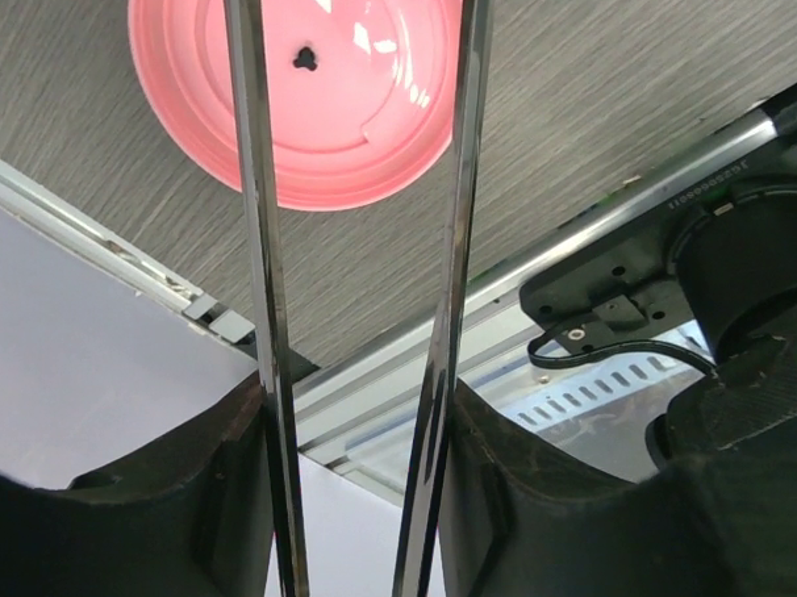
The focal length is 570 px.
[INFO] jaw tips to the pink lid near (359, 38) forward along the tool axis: 13 centimeters.
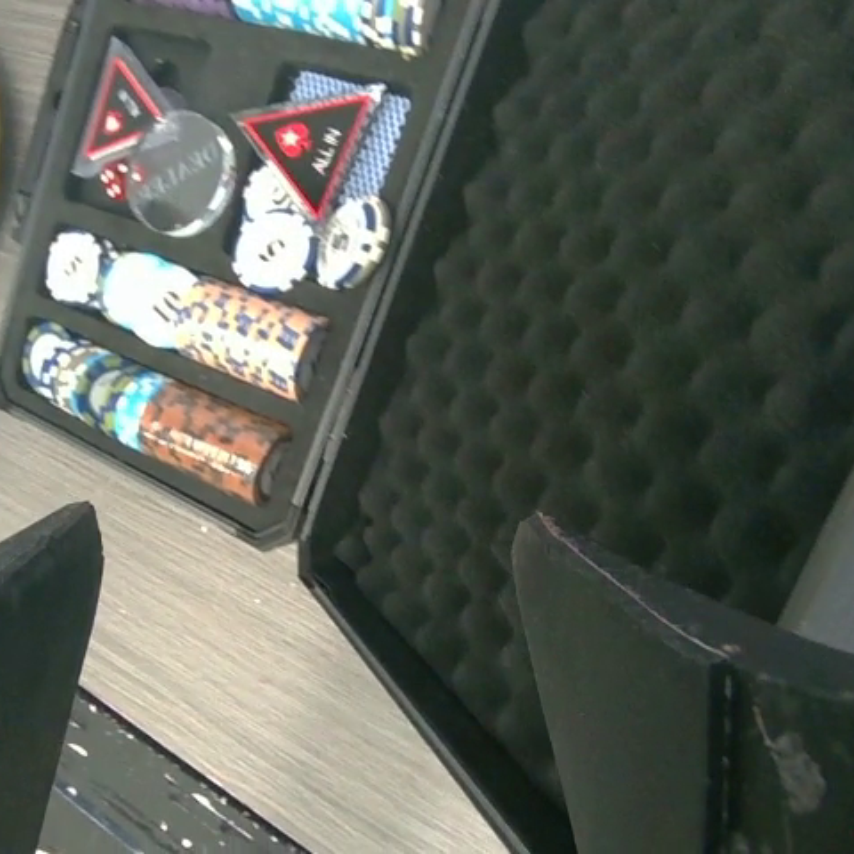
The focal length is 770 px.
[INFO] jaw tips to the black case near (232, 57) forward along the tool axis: 28 centimeters.
